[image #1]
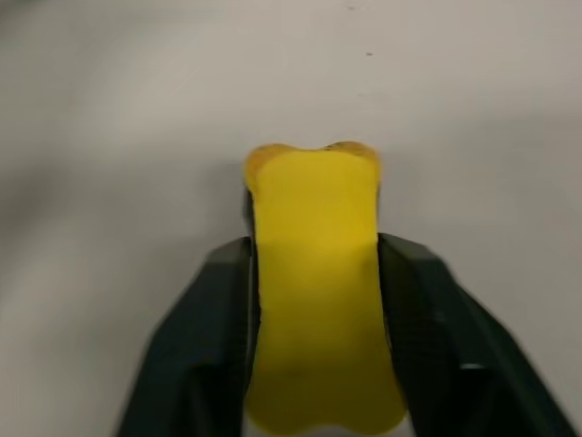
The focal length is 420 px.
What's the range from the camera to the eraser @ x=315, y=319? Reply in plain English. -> From where the picture was taken, the eraser @ x=315, y=319 is about 9 centimeters away.
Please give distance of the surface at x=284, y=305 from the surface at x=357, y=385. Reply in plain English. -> In the real scene, the surface at x=284, y=305 and the surface at x=357, y=385 are separated by 2 centimeters, point to point.
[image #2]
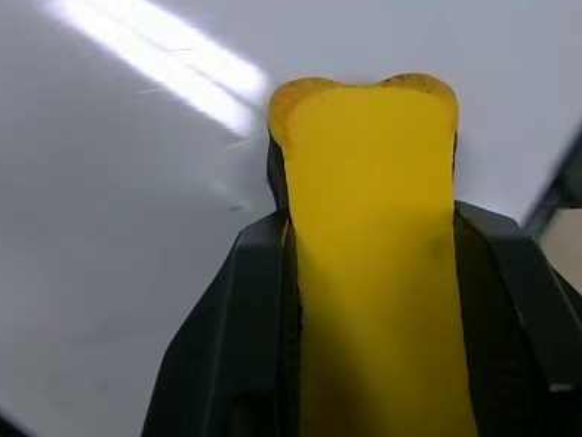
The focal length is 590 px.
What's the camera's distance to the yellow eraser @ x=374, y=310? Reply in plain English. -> The camera depth at the yellow eraser @ x=374, y=310 is 9 centimeters.
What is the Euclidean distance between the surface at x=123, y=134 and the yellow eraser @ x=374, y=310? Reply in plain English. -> The actual distance between the surface at x=123, y=134 and the yellow eraser @ x=374, y=310 is close to 7 centimeters.
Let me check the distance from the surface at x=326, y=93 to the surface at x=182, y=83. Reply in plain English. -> The 3D distance between the surface at x=326, y=93 and the surface at x=182, y=83 comes to 4 centimeters.
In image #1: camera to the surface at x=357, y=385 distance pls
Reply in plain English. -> From where the picture was taken, the surface at x=357, y=385 is about 9 centimeters away.
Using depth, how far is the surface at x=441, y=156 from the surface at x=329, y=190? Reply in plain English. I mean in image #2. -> A straight line from the surface at x=441, y=156 to the surface at x=329, y=190 would be 2 centimeters long.
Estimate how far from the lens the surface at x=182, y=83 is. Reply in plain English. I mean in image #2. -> The surface at x=182, y=83 sits 12 centimeters from the camera.
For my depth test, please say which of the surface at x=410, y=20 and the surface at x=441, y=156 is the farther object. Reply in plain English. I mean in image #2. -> Of the two, the surface at x=410, y=20 and the surface at x=441, y=156, the farther is the surface at x=410, y=20.
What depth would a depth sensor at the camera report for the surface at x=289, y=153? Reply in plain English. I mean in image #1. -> Relative to the camera, the surface at x=289, y=153 sits at a depth of 10 centimeters.
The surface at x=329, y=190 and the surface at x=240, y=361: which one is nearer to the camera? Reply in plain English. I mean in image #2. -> Checking the surface at x=329, y=190 against the surface at x=240, y=361, the one with less depth is the surface at x=240, y=361.
